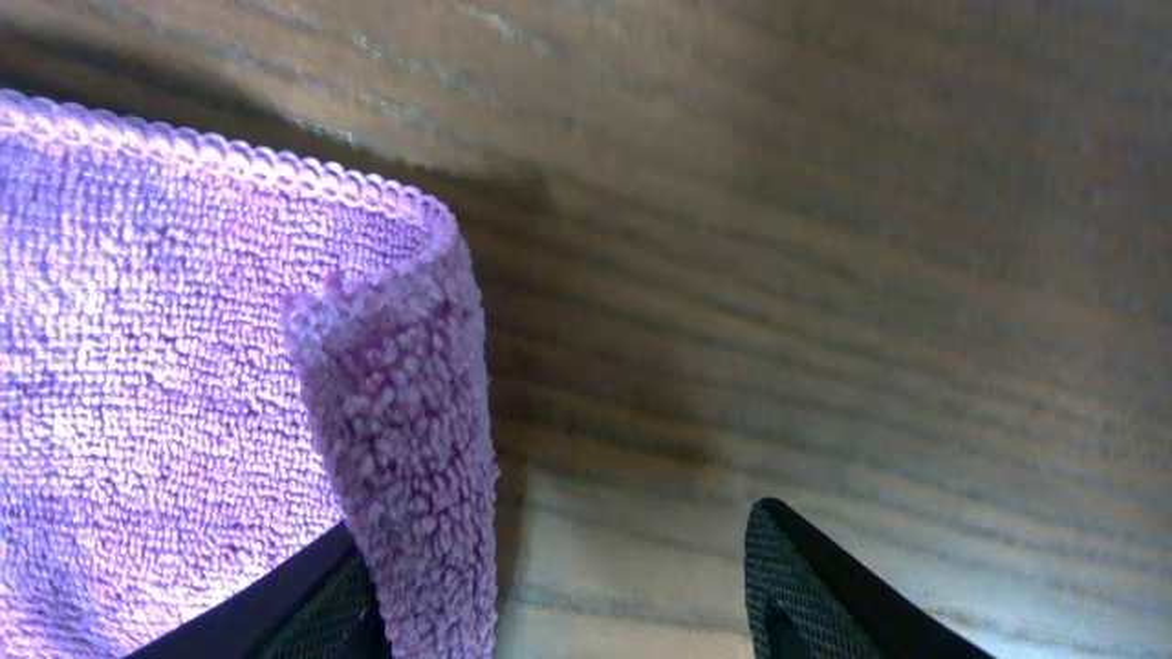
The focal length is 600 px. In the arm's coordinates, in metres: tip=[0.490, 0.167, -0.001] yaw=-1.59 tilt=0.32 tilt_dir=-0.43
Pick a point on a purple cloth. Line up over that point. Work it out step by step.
Purple cloth: at (238, 284)
Spot straight below the gripper: (573, 523)
Offset right in the image ~ -0.051 m
Offset up in the image ~ 0.041 m
Image right, in the arm's axes = (cos(yaw), sin(yaw)) = (cos(-1.59), sin(-1.59)) = (-0.019, -1.000)
Image up, in the arm's axes = (-sin(yaw), cos(yaw)) = (1.000, -0.019)
Move = offset right * image right + offset up * image up = -0.051 * (-0.019, -1.000) + 0.041 * (1.000, -0.019) = (0.042, 0.050) m
New position = tip + move = (0.490, 0.167) + (0.042, 0.050) = (0.532, 0.217) m
Distance to move = sqrt(0.042**2 + 0.050**2) = 0.065 m
Lined up before the move (within 0.02 m)? 0.065 >= 0.02, so no
